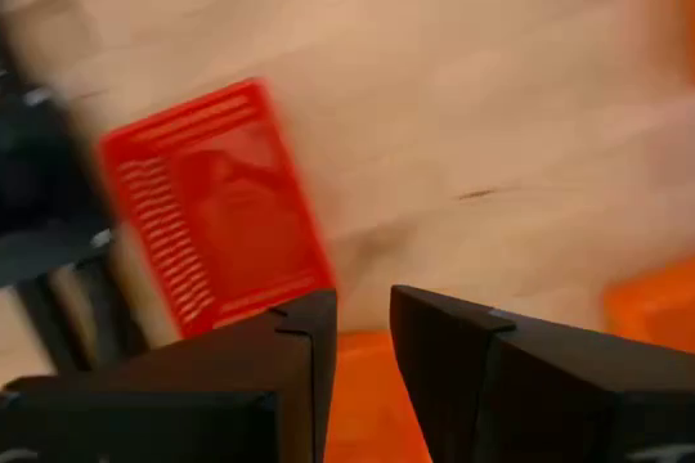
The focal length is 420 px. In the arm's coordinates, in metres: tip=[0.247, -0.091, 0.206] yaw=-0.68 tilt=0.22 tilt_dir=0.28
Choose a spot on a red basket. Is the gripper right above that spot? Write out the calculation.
Red basket: at (200, 162)
Where the gripper would land: (297, 214)
Offset right in the picture ≈ -0.070 m
Offset up in the picture ≈ 0.039 m
Picture right, in the arm's axes = (cos(yaw), sin(yaw)) = (cos(-0.68), sin(-0.68)) = (0.778, -0.629)
Picture up, in the arm's axes = (-sin(yaw), cos(yaw)) = (0.629, 0.778)
Move = offset right × picture right + offset up × picture up = -0.070 × (0.778, -0.629) + 0.039 × (0.629, 0.778) = (-0.030, 0.074) m
New position = tip + move = (0.247, -0.091) + (-0.030, 0.074) = (0.217, -0.017) m
Distance to move = √((-0.030)² + 0.074²) = 0.080 m
Lined up (within 0.02 m)? 0.080 ≥ 0.02, so no
